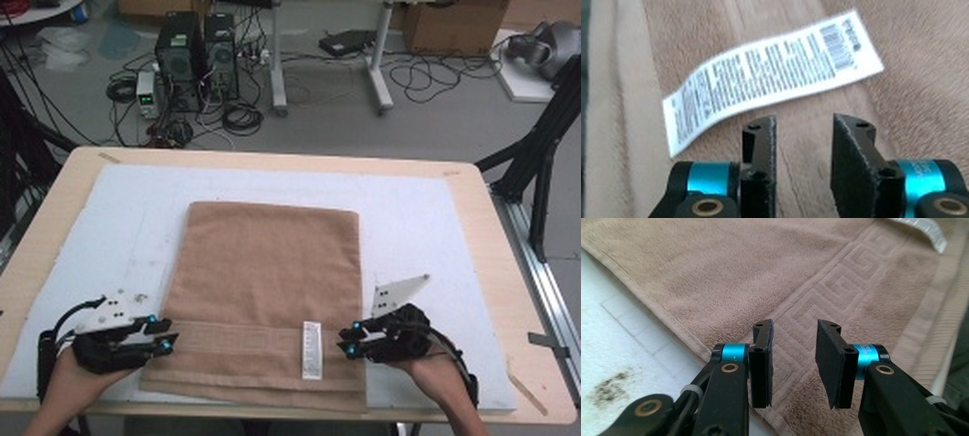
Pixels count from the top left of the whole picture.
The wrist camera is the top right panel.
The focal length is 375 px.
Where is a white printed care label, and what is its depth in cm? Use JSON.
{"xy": [772, 76], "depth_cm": 16.6}
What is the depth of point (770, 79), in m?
0.17
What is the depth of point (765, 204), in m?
0.08
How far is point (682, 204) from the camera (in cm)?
6.9
